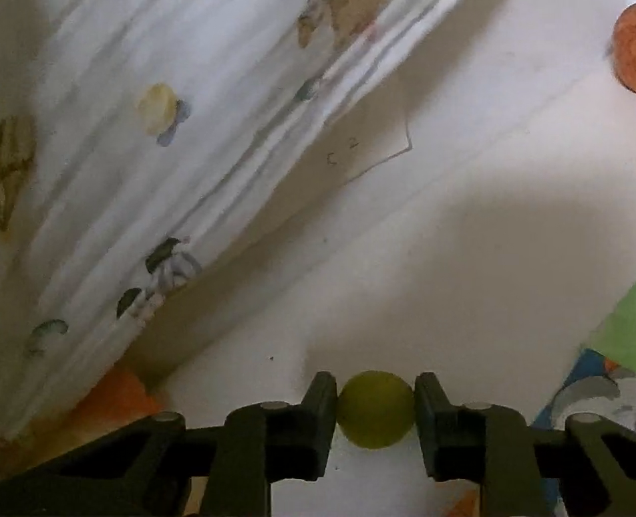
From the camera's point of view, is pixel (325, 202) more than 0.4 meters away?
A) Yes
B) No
B) No

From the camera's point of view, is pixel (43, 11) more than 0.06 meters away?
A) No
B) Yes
B) Yes

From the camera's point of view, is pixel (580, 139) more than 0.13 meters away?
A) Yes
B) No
A) Yes

